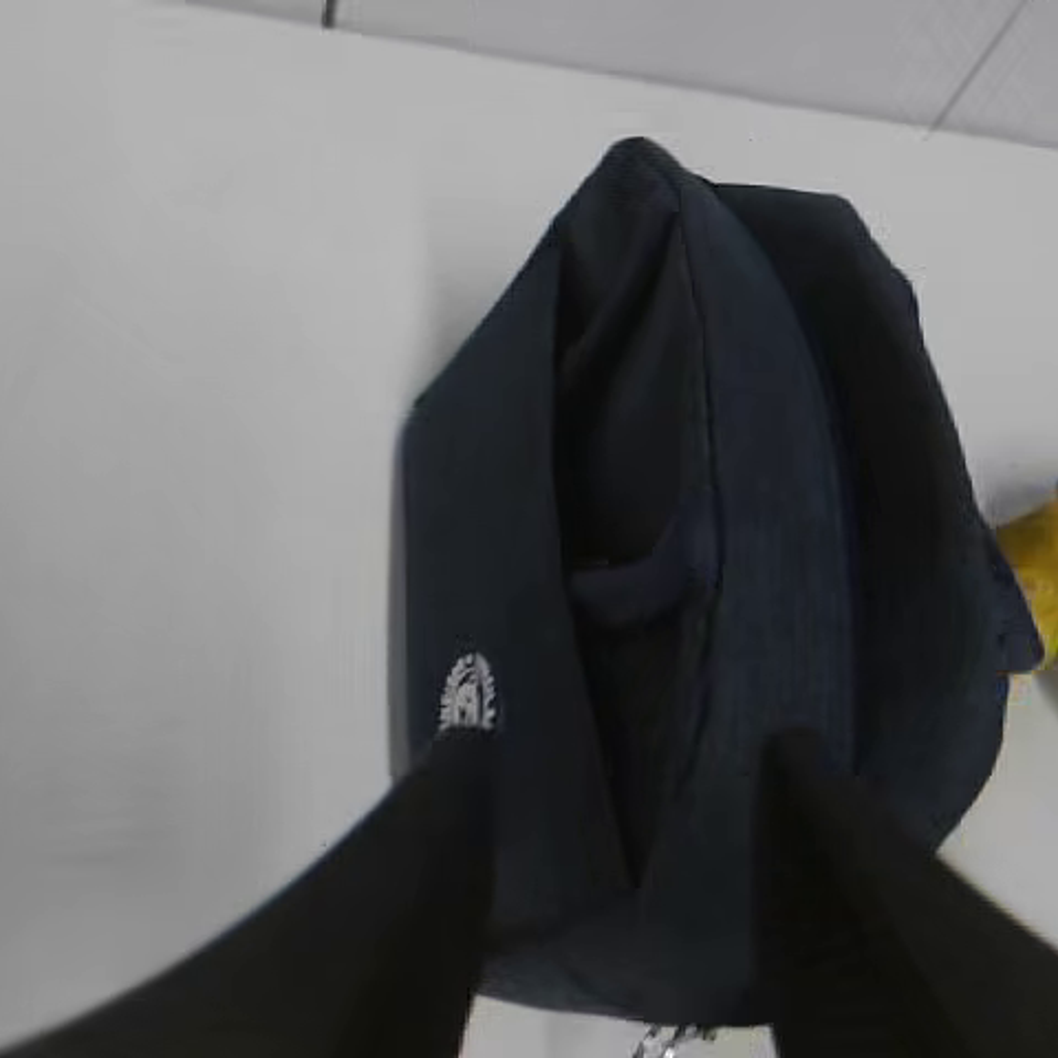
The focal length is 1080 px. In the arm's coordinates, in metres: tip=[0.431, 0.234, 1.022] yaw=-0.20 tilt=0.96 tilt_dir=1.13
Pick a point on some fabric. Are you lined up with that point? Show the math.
Fabric: at (699, 534)
Going straight down, the gripper lands at: (336, 1035)
Offset right in the picture ≈ 0.045 m
Offset up in the picture ≈ 0.086 m
Picture right, in the arm's axes = (cos(yaw), sin(yaw)) = (cos(-0.20), sin(-0.20)) = (0.980, -0.199)
Picture up, in the arm's axes = (-sin(yaw), cos(yaw)) = (0.199, 0.980)
Move = offset right × picture right + offset up × picture up = 0.045 × (0.980, -0.199) + 0.086 × (0.199, 0.980) = (0.061, 0.075) m
Goal = tip + move = (0.431, 0.234) + (0.061, 0.075) = (0.492, 0.309) m
Distance to move = √(0.061² + 0.075²) = 0.097 m
Lined up (within 0.02 m)? 0.097 ≥ 0.02, so no
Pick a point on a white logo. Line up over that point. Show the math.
White logo: at (468, 695)
Going straight down, the gripper lands at: (336, 1035)
Offset right in the picture ≈ 0.022 m
Offset up in the picture ≈ 0.094 m
Picture right, in the arm's axes = (cos(yaw), sin(yaw)) = (cos(-0.20), sin(-0.20)) = (0.980, -0.199)
Picture up, in the arm's axes = (-sin(yaw), cos(yaw)) = (0.199, 0.980)
Move = offset right × picture right + offset up × picture up = 0.022 × (0.980, -0.199) + 0.094 × (0.199, 0.980) = (0.040, 0.088) m
Goal = tip + move = (0.431, 0.234) + (0.040, 0.088) = (0.471, 0.322) m
Distance to move = √(0.040² + 0.088²) = 0.097 m
Lined up already (within 0.02 m)? 0.097 ≥ 0.02, so no
